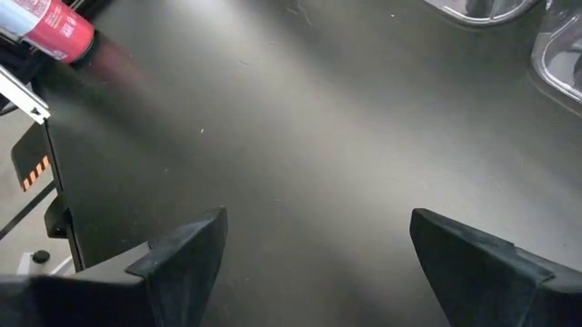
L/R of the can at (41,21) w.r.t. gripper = left
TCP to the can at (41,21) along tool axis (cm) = 27.8
